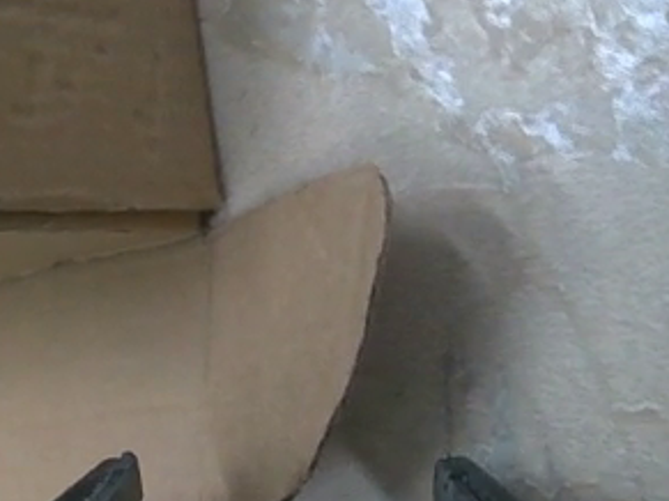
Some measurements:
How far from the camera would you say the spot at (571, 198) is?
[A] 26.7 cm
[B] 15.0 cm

B

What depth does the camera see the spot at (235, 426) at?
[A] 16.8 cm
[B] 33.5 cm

A

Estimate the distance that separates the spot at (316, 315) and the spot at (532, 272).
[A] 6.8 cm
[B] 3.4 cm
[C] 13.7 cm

B

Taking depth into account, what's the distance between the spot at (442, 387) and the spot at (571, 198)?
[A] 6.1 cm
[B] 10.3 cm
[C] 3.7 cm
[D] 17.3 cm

C

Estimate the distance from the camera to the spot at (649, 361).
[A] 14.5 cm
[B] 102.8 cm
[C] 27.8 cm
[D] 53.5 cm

A

